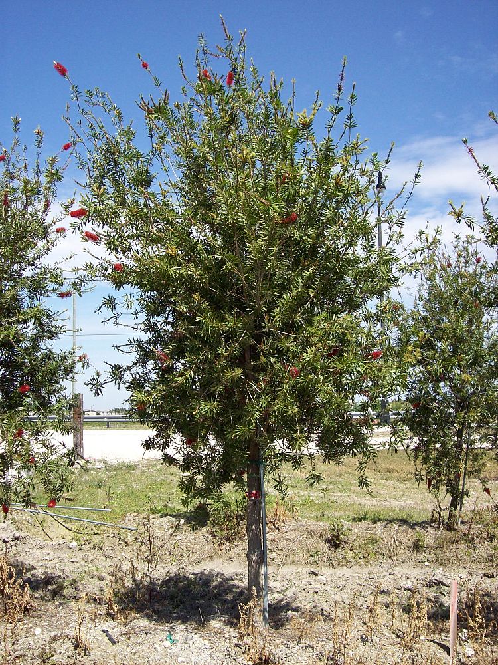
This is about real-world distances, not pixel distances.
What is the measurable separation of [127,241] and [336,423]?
2.25 meters

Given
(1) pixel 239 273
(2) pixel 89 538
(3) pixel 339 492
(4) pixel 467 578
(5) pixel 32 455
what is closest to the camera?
(1) pixel 239 273

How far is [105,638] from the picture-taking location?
5.02 m

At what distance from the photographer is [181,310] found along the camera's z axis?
431 centimetres

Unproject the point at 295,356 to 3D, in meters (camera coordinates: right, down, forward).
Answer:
(0.34, 0.18, 4.15)

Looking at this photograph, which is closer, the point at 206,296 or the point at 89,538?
the point at 206,296

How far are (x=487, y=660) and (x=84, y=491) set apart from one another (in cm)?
889

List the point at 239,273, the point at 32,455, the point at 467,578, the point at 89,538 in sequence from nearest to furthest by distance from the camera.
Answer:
the point at 239,273
the point at 32,455
the point at 467,578
the point at 89,538

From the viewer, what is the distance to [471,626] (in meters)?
5.02

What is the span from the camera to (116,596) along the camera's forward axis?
19.8 feet

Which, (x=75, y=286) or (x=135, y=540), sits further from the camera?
(x=135, y=540)

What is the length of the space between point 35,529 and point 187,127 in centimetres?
628

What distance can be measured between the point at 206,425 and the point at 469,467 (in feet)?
18.7

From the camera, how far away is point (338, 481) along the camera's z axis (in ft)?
43.9

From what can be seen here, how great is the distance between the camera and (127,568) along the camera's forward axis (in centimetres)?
692

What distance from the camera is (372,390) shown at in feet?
14.0

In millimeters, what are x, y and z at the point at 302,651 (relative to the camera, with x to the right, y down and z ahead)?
(452, 2694, 4770)

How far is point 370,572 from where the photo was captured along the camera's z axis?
6820 mm

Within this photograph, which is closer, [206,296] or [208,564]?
[206,296]

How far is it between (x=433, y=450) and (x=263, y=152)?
5371 mm

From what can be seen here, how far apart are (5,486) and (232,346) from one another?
2716mm

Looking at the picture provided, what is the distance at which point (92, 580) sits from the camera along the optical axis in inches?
259

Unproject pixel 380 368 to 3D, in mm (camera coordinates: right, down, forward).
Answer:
(1001, 271, 4301)
